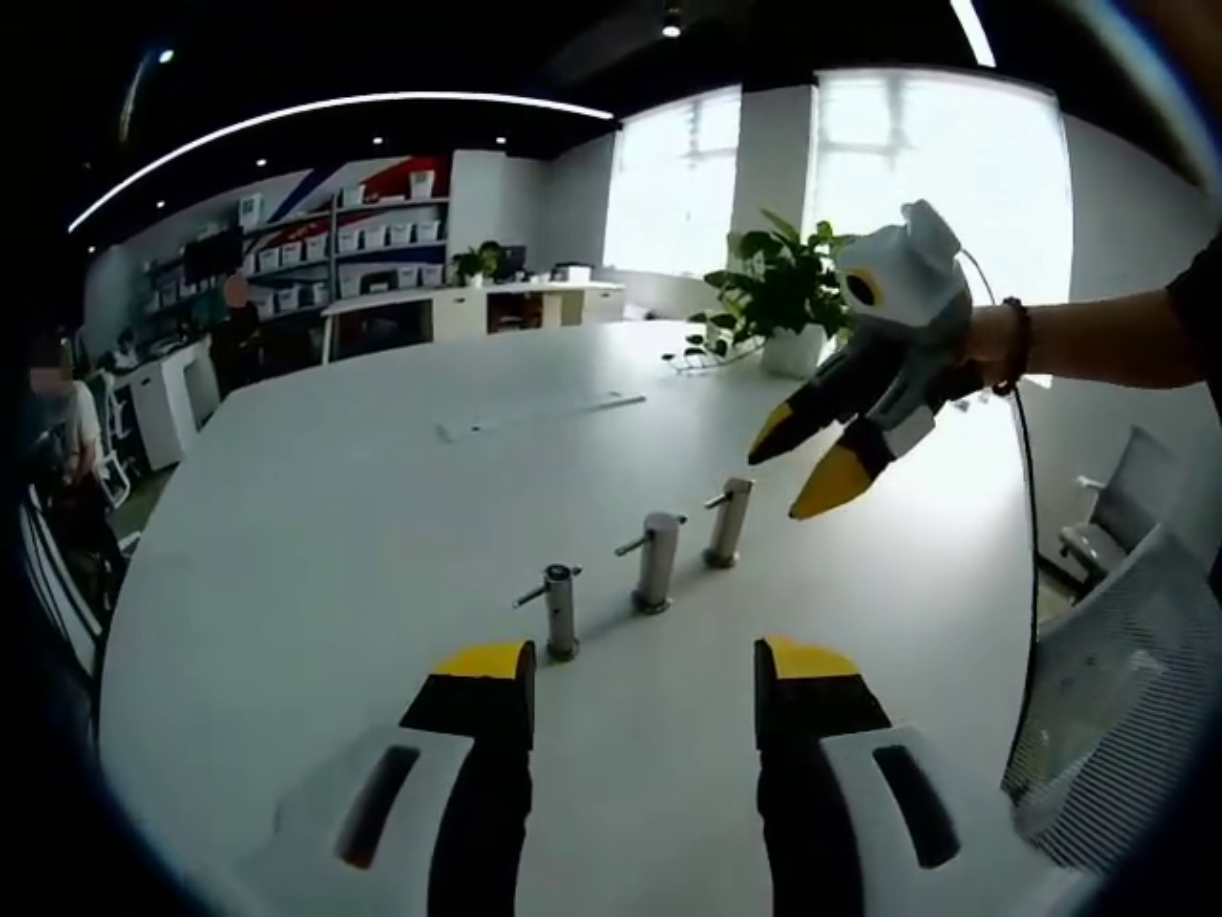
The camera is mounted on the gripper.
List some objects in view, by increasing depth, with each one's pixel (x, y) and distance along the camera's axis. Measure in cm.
1. metal cylinder with pin: [556, 589]; 17.9 cm
2. metal cylinder with pin: [657, 543]; 21.9 cm
3. metal cylinder with pin: [722, 553]; 28.6 cm
4. green potted plant: [783, 289]; 72.5 cm
5. white desk: [455, 312]; 244.3 cm
6. green potted plant: [472, 266]; 281.6 cm
7. white storage bin: [373, 237]; 345.3 cm
8. white storage bin: [422, 182]; 353.3 cm
9. white storage bin: [407, 276]; 393.9 cm
10. white storage bin: [432, 276]; 411.2 cm

